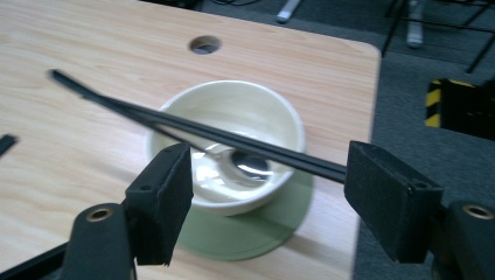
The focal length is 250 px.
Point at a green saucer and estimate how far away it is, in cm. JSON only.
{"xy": [236, 237], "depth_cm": 21.6}
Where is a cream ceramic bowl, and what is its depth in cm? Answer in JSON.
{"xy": [237, 106], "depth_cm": 24.4}
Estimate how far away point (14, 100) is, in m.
0.323
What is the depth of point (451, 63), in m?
1.349
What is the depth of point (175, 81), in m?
0.339
